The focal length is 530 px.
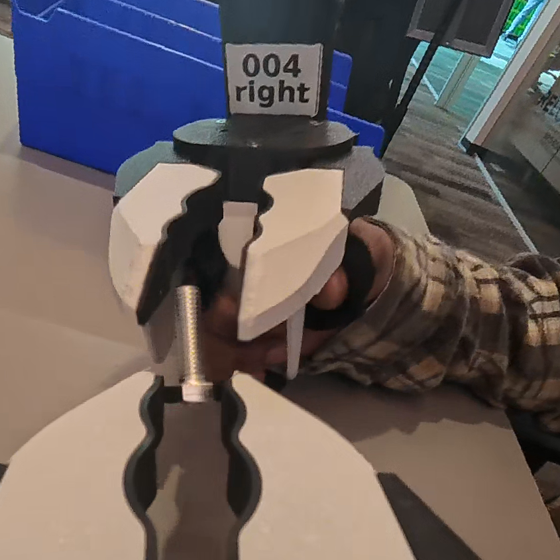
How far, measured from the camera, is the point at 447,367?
0.36m

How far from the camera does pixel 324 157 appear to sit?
22.5 centimetres

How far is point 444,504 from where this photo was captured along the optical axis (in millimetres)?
291

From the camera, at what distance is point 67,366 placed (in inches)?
10.58

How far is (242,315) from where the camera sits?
0.14 m

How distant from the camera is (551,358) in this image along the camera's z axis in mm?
376

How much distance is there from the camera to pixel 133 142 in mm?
453

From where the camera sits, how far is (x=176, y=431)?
261 mm

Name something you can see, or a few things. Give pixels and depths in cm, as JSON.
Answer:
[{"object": "plaid sleeve", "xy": [525, 321], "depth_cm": 37.4}]
